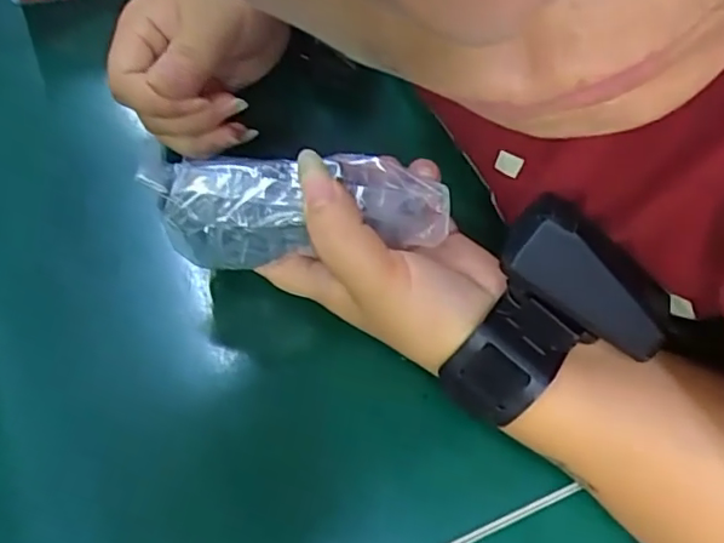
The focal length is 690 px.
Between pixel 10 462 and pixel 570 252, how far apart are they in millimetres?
396

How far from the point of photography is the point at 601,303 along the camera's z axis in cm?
26.2

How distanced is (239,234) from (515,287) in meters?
0.110

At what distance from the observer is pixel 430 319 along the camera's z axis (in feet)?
0.860

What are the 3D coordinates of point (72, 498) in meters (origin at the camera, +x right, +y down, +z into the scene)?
(-0.213, 0.167, 0.505)

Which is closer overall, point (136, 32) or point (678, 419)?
point (678, 419)

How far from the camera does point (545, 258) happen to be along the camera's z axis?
0.259 metres

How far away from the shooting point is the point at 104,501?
0.538 m

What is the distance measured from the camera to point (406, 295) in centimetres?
25.7

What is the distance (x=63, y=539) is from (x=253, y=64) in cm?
35.6

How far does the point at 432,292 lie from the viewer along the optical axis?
261mm

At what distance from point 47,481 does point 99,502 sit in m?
0.057

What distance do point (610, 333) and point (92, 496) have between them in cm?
42.8

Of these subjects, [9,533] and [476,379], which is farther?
[9,533]

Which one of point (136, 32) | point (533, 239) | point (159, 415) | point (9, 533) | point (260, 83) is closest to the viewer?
point (533, 239)

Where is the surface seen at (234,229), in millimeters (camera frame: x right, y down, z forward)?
(-48, -16, 261)

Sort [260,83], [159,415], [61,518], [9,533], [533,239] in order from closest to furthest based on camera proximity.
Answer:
[533,239] → [260,83] → [9,533] → [61,518] → [159,415]

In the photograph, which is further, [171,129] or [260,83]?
[260,83]

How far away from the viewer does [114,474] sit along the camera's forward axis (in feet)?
1.814

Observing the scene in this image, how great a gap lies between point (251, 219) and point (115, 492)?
385 mm

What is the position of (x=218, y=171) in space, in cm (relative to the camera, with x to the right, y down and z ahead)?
(-5.6, -3.9, 26.7)

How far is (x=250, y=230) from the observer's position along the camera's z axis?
0.263 metres

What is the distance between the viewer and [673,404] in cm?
26.0
